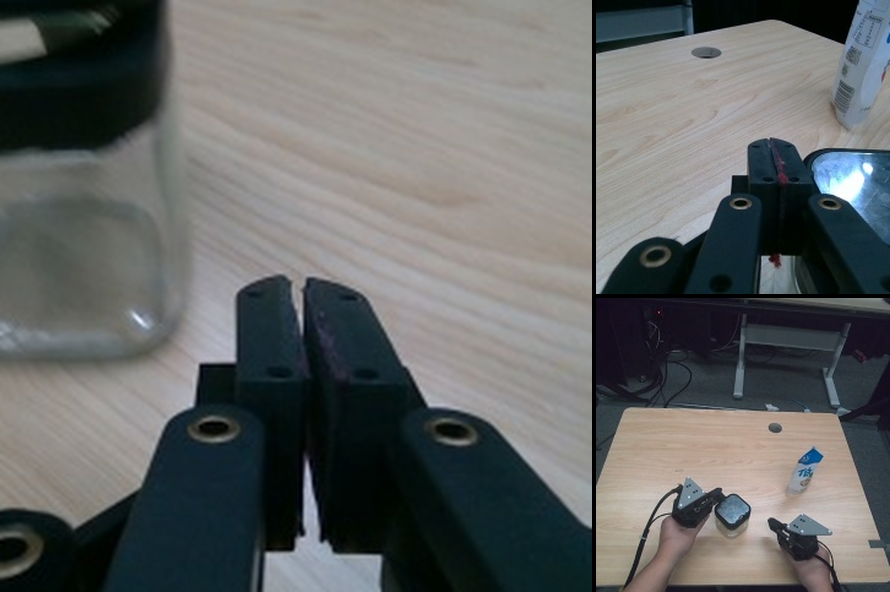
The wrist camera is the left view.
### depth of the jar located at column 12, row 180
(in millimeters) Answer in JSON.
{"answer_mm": 126}

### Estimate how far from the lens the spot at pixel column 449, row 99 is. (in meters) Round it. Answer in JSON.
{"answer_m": 0.27}

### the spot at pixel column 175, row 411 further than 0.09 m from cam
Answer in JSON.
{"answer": true}

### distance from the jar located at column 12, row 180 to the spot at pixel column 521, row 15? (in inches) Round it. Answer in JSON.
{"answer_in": 12}

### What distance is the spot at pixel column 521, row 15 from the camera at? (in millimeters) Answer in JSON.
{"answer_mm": 340}

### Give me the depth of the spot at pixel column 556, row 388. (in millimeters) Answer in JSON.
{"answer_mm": 168}

